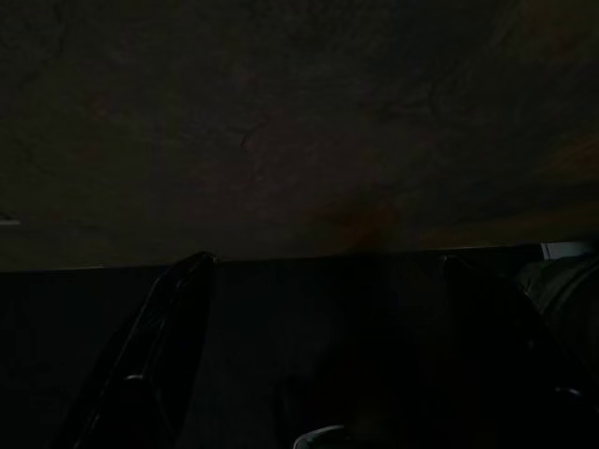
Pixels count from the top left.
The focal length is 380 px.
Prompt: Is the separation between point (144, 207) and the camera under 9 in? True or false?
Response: false

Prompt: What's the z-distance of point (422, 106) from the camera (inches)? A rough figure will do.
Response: 9 in or so.

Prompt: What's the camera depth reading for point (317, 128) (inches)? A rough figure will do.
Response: The depth is 10 in.

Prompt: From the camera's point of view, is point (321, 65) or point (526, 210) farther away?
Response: Point (526, 210) lies farther out.

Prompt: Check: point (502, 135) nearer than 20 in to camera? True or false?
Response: true

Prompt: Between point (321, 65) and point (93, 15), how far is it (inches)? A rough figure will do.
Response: 4 in

